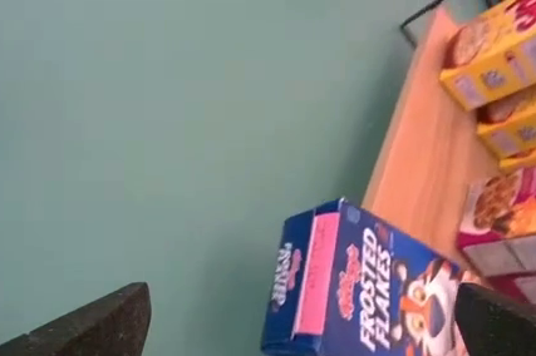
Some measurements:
How far forward, along the gripper's axis, is the blue cereal box seen at (360, 306) from the tips of the jaws (millimetres)? Number only. Answer: 58
Q: in the gripper's own frame, how should the end effector translate to align with the blue cereal box seen at (360, 306) (millimetres)? Answer: right 30 and down 36
